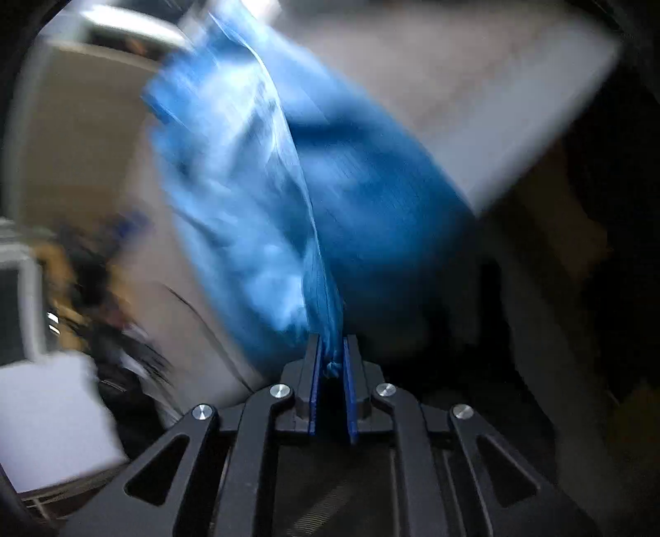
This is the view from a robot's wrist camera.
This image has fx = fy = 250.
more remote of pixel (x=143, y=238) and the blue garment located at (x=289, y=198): pixel (x=143, y=238)
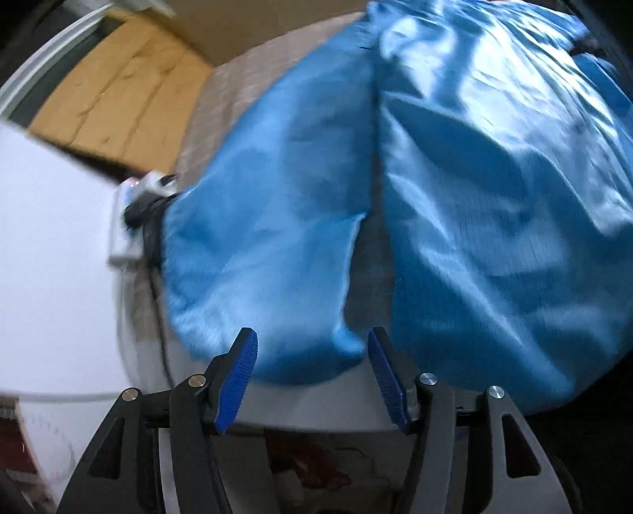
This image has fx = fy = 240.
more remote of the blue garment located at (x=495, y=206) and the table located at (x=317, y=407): table
